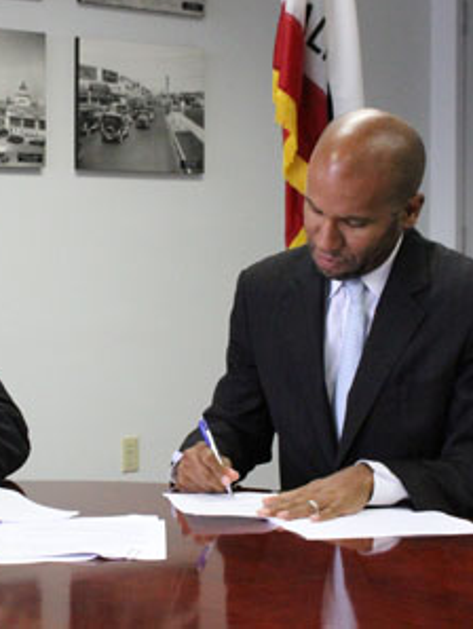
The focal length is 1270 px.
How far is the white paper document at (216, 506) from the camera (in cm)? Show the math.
Opposite edges: (163, 495), (267, 495)
Physical span ≈ 16.9 cm
Span in the image = 267 − 163 = 104 px
Depth = focal length × physical span ÷ span in the image = 1270 × 16.9 ÷ 104 = 206.4 cm
